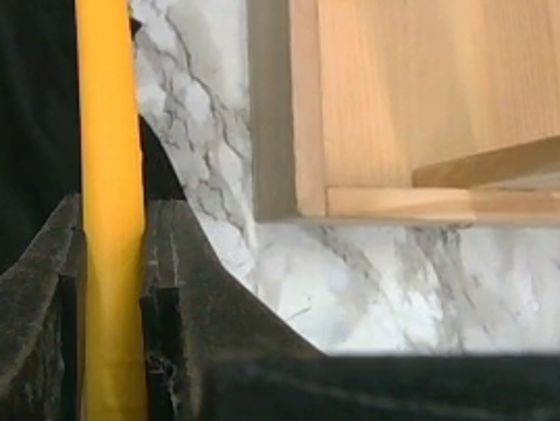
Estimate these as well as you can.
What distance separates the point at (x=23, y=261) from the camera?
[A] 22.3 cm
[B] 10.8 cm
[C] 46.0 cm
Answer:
[B] 10.8 cm
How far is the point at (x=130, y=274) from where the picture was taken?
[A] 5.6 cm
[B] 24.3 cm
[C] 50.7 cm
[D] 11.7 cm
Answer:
[D] 11.7 cm
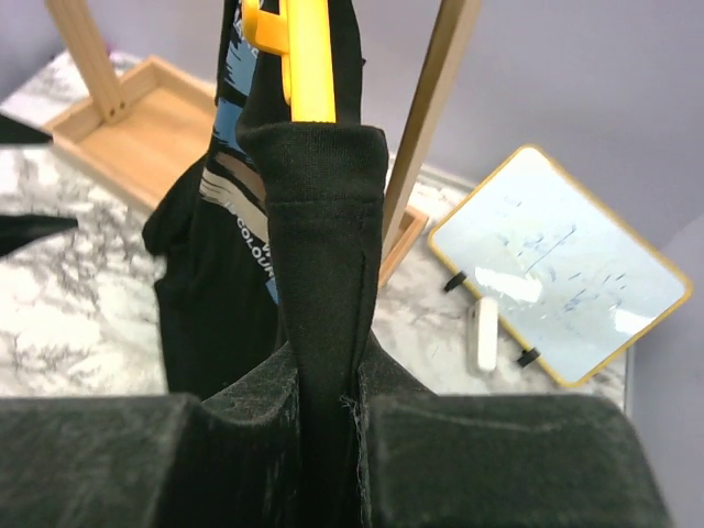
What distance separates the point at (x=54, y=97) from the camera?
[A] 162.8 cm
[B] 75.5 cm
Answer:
[B] 75.5 cm
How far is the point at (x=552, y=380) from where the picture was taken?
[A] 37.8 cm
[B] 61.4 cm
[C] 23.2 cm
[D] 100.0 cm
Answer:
[B] 61.4 cm
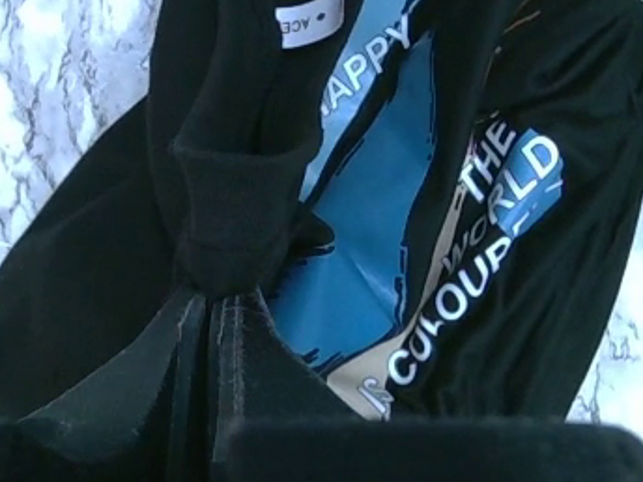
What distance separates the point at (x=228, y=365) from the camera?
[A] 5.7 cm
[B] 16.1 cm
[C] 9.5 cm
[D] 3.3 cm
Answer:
[C] 9.5 cm
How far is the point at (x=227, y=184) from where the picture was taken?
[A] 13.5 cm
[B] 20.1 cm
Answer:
[A] 13.5 cm
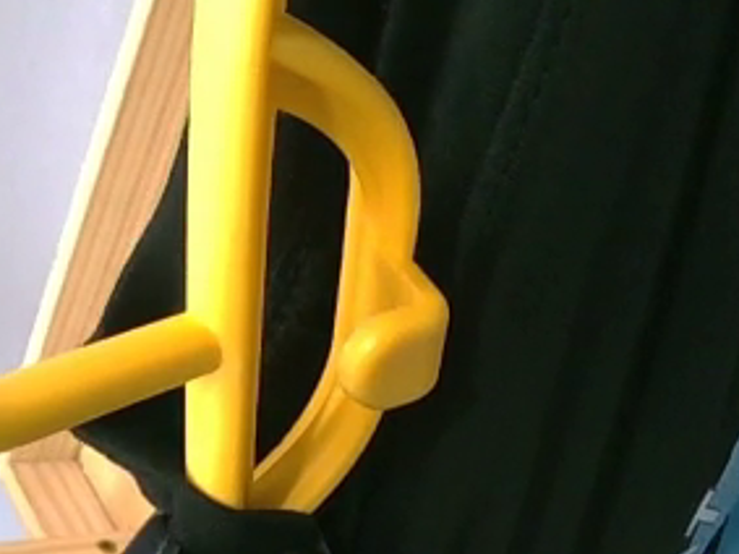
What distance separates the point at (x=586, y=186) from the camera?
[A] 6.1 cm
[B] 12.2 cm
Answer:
[B] 12.2 cm
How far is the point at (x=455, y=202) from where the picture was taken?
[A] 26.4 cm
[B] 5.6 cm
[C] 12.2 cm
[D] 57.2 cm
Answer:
[C] 12.2 cm
